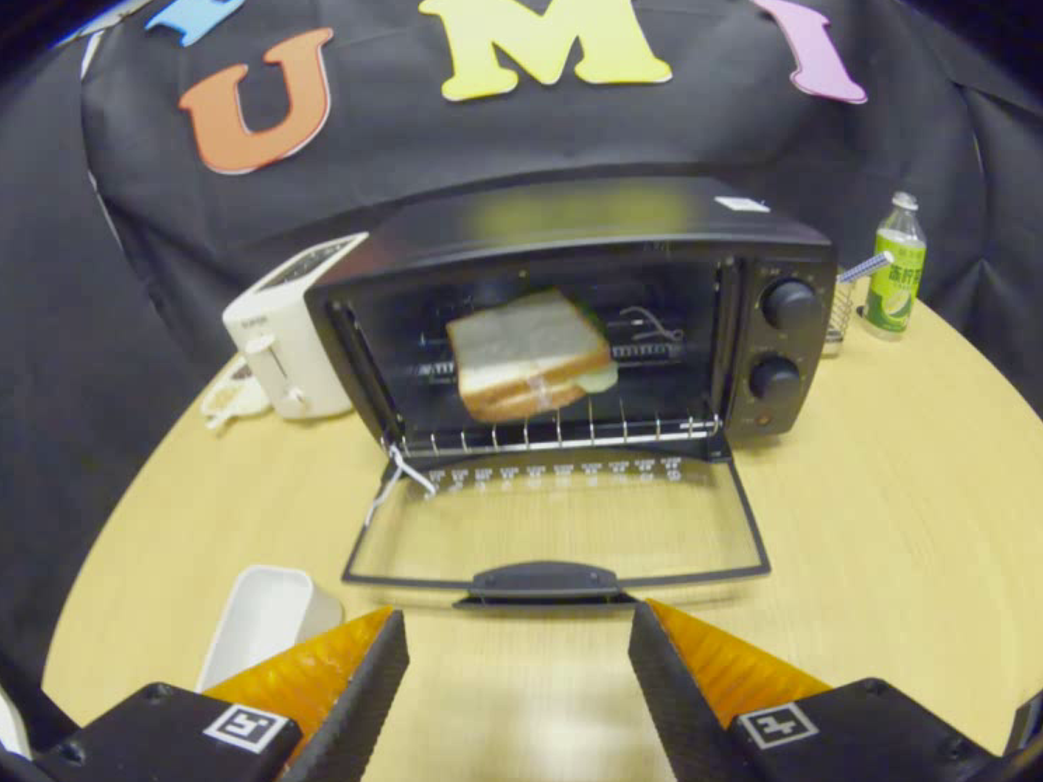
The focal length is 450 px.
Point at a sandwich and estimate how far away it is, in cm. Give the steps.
Pixel: (529, 353)
Opposite edges: (457, 380), (601, 334)
Apparent size = sqrt((601 - 457)**2 + (380 - 334)**2) = 151 px
True size ~ 9.6 cm
Depth = focal length * true size / apparent size = 450 * 9.6 / 151 = 28.6 cm
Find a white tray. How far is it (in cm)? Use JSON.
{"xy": [258, 622], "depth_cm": 23.3}
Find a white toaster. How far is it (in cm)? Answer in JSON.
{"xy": [290, 332], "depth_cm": 34.3}
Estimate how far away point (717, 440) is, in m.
0.277
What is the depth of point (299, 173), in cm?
50.5
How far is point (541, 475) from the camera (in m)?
0.312
